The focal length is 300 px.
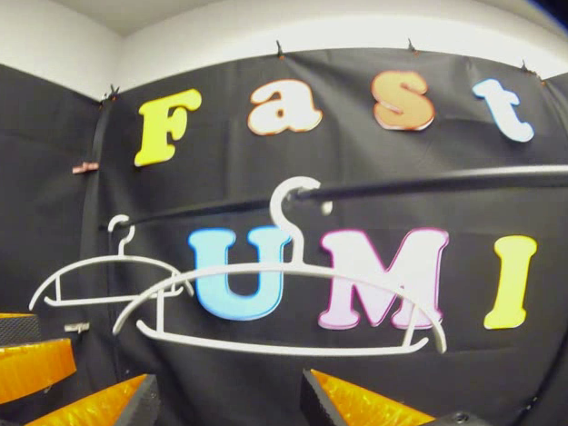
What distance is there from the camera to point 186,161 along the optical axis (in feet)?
2.935

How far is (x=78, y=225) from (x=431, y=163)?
3.892ft

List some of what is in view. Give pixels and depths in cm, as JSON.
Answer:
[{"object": "rail", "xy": [458, 181], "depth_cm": 19.7}]

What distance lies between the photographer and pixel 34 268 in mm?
695

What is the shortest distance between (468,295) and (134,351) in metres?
1.042

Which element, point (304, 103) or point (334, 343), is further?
point (304, 103)

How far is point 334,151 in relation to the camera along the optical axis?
2.650ft

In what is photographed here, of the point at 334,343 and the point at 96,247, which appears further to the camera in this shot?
the point at 96,247

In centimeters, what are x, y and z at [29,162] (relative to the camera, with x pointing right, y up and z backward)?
(-91.8, 25.7, -76.3)

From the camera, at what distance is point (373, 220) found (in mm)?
740

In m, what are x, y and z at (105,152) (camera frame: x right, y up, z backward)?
(-0.680, 0.295, -0.968)

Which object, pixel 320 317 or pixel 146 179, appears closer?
pixel 320 317

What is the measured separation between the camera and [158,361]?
2.547 ft

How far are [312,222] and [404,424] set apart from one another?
2.304 ft

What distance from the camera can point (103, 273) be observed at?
810mm

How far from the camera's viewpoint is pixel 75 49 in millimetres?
1272

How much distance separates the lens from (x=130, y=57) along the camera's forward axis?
1.502 meters

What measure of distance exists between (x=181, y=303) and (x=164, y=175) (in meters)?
0.479
